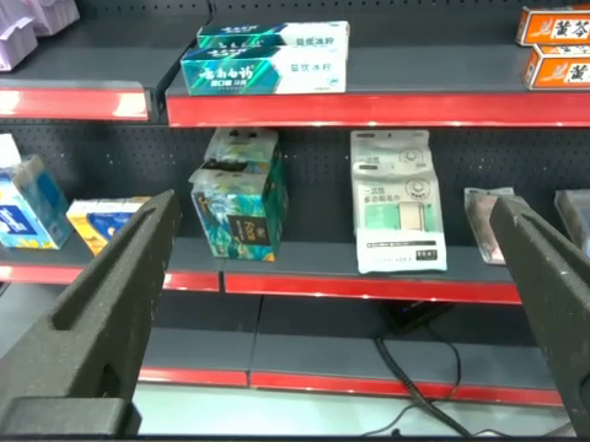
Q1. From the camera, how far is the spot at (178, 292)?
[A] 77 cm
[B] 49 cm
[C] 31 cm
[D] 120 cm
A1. [D]

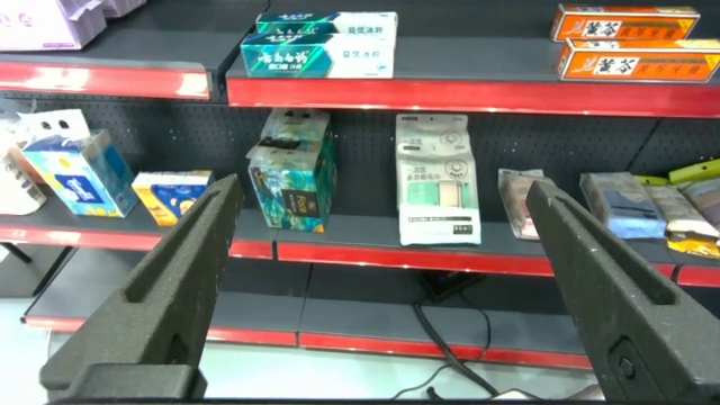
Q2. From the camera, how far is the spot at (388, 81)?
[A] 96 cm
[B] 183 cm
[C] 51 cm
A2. [C]

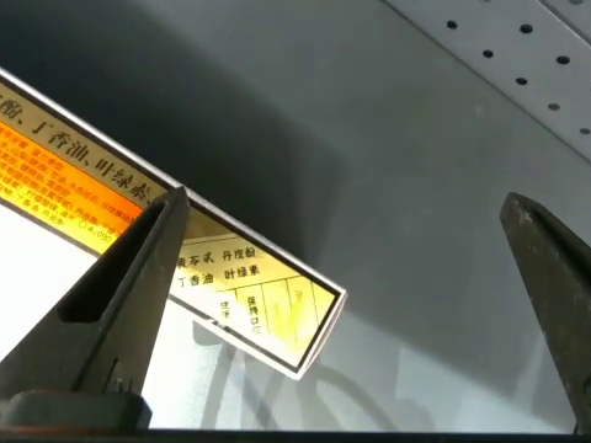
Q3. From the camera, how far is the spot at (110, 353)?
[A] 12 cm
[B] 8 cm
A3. [B]

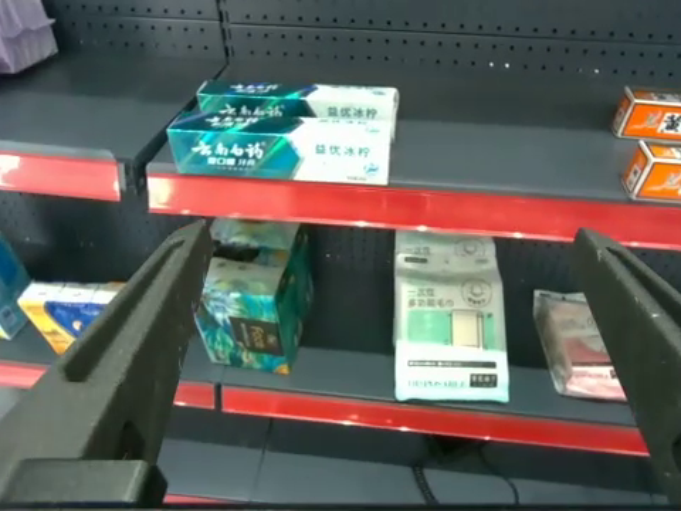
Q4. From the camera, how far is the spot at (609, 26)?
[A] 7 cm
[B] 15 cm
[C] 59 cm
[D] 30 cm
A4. [C]

